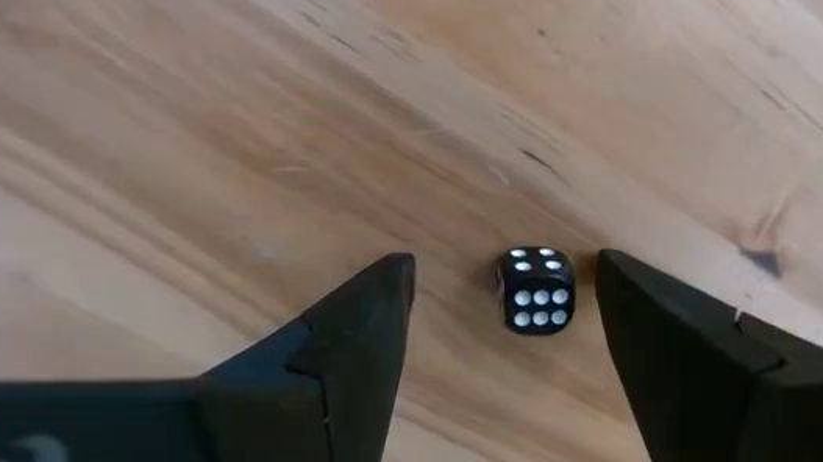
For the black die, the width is 15 millimeters.
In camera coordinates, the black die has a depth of 103 millimeters.
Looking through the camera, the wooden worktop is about 94 millimeters away.
